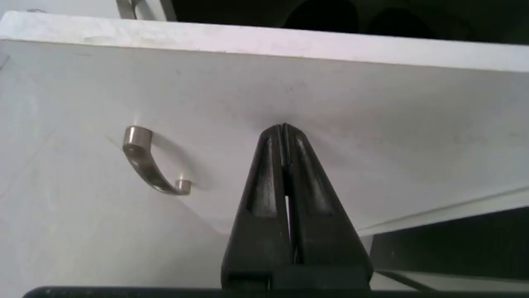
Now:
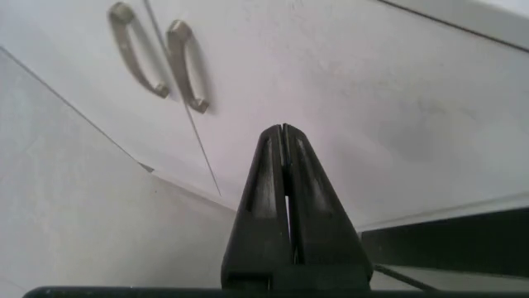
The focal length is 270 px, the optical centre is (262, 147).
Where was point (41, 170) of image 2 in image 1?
[50, 173]
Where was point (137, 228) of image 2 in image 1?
[144, 232]
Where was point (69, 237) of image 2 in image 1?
[77, 241]
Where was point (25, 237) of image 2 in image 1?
[33, 241]
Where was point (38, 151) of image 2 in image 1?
[48, 155]
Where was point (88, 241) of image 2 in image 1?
[95, 245]
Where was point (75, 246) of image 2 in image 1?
[82, 250]
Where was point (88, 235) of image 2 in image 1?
[96, 239]
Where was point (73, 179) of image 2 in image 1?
[82, 182]
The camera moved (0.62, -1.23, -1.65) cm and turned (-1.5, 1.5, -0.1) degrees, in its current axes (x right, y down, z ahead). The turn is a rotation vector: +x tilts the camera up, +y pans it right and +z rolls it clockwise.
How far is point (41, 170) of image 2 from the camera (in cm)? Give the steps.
In image 1: (50, 173)
Lens distortion: small
With the camera's turn undone = (50, 173) rotated by (1.5, -1.5, 0.1) degrees = (39, 166)
Parallax in y = 166 − 170 = -4 px, too small to triangulate
Estimated depth ≈ 93.7 cm
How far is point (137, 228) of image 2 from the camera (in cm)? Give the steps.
In image 1: (144, 232)
Lens distortion: small
With the camera's turn undone = (144, 232) rotated by (1.5, -1.5, 0.1) degrees = (136, 225)
Parallax in y = 225 − 228 = -3 px, too small to triangulate
Estimated depth ≈ 86.8 cm
